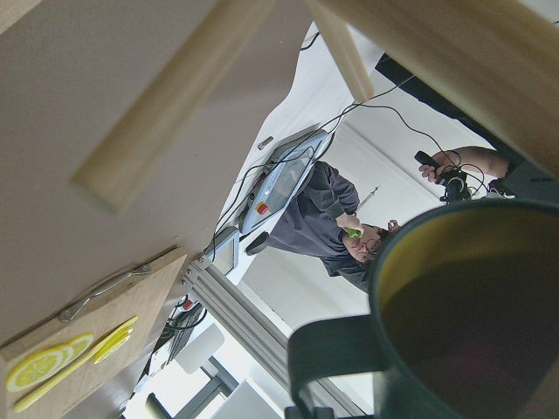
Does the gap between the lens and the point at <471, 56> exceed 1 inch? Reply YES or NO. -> YES.
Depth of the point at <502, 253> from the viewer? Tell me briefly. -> 5.5 inches or so.
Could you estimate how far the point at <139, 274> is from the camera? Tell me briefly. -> 19.6 inches from the camera.
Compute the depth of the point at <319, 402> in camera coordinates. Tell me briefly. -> I'd say 23.1 inches.
